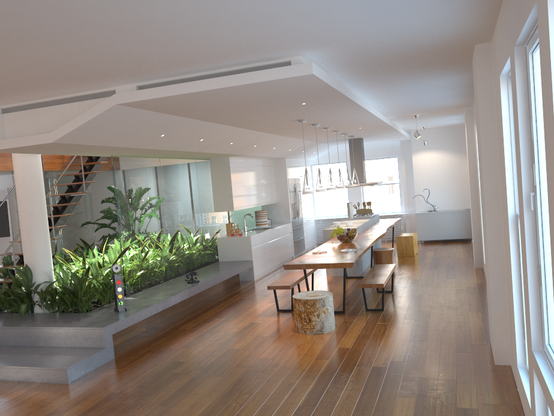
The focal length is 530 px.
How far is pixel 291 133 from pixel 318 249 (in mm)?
2220

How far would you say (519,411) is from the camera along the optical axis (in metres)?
3.66

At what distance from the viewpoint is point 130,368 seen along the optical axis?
526 centimetres

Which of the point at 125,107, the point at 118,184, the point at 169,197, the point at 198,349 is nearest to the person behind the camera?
the point at 125,107

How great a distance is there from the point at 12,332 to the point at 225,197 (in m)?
4.57

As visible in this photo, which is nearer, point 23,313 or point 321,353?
point 321,353

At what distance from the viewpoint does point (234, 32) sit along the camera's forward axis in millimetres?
3465

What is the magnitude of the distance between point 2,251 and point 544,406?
10437 mm

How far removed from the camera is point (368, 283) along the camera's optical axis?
656 centimetres

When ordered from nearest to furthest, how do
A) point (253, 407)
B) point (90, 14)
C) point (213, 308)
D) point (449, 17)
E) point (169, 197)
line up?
point (90, 14)
point (449, 17)
point (253, 407)
point (213, 308)
point (169, 197)

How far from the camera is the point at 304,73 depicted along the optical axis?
4.14 m

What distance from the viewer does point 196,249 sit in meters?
9.04

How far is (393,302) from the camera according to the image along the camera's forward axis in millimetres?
7067

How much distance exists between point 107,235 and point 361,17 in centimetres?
847

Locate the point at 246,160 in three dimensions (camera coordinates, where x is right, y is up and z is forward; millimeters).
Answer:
(-604, 925, 10395)

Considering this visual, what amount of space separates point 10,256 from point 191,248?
2771 millimetres

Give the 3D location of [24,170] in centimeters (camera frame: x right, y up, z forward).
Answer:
(-310, 46, 651)

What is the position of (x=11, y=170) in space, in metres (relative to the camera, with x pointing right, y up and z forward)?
(-4.16, 0.59, 8.33)

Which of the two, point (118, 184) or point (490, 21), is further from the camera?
point (118, 184)

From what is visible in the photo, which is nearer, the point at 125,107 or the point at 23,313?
the point at 125,107

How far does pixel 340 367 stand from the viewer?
15.8 ft

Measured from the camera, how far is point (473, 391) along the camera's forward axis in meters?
4.06

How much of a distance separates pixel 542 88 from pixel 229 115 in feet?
14.2
